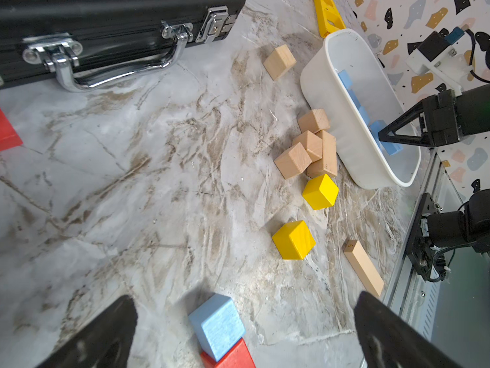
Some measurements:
The blue cube @ [216, 321] sideways from the fingers: how far, in mm?
Answer: Left by 22 mm.
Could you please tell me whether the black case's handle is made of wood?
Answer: No, it isn't.
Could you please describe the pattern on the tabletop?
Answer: A marble-like pattern with brownish veins
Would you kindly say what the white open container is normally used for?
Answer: It is normally used for holding and storing small items.
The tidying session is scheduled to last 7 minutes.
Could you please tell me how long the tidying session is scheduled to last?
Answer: The tidying session is scheduled to last 7 minutes.
In the approach direction, what's the distance between the fingertips and the blue cube @ [216, 321], in mm?
Answer: 42 mm.
